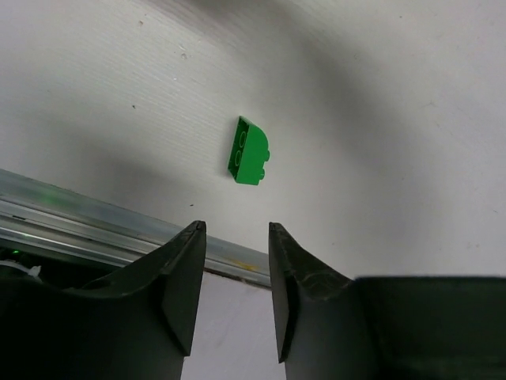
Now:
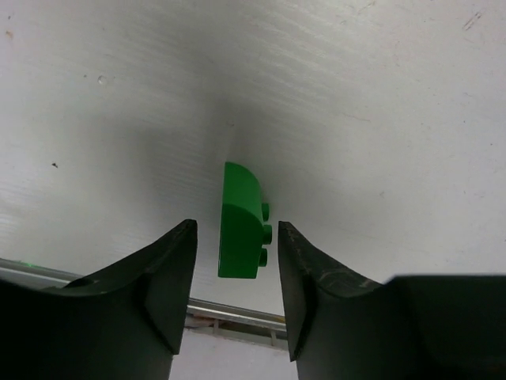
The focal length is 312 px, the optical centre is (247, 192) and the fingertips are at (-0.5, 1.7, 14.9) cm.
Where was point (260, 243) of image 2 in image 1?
[263, 161]
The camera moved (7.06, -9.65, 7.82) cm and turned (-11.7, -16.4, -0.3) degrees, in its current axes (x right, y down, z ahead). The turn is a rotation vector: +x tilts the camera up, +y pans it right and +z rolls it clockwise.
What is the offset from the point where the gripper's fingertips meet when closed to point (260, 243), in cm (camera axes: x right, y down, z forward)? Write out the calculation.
In image 1: (263, 161)
Lens distortion: small
Without the rotation = (263, 161) rotated by (11.7, 16.4, 0.3) degrees = (360, 90)
Disparity in y = 90 − 243 = -153 px
Pixels from centre = 90 − 192 = -102 px
Depth = (focal length × move down − pixels from centre × move ahead) / disparity = (312 × (-9.65) − (-102) × 7.82) / (-153) = (-3010.8 − (-797.64)) / (-153) = -2213.16 / (-153) = 14.5 cm
Right of the camera = (x − centre x) × depth / focal length = (260 − 247) × 14.5 / 312 = 0.6 cm
Down from the camera = (y − centre y) × depth / focal length = (243 − 192) × 14.5 / 312 = 2.4 cm
From the fingertips = (right, down, depth) − fingertips = (0.6, 2.4, 14.5) − (-0.5, 1.7, 14.9) = (1.1, 0.7, -0.4) cm
Between the fingers? yes
